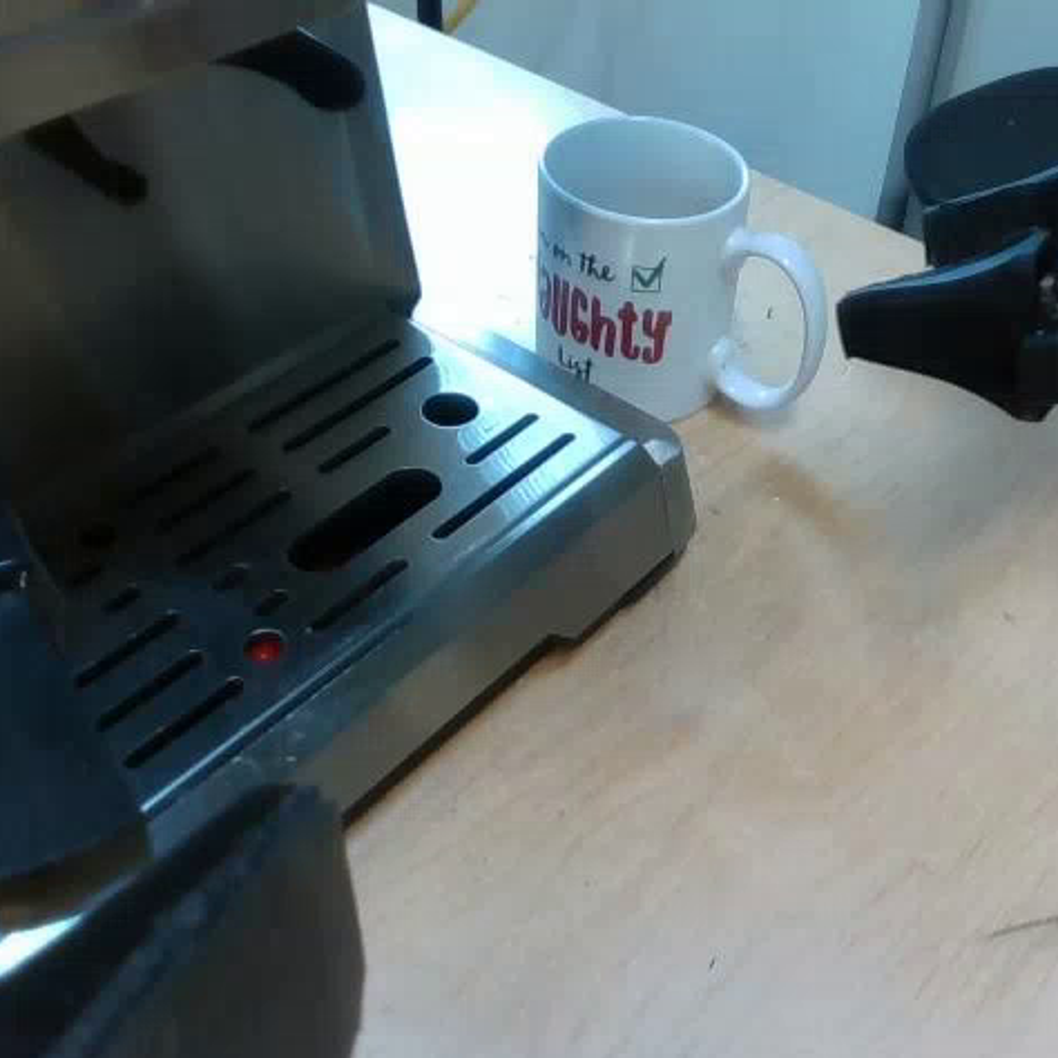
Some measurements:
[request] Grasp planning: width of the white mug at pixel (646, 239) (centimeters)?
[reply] About 10.6cm.
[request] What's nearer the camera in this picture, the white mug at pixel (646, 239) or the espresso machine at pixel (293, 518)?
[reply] The espresso machine.
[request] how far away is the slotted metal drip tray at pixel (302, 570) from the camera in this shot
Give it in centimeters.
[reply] About 39.4cm.
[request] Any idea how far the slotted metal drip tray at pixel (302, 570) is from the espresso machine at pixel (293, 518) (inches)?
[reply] About 0.9in.
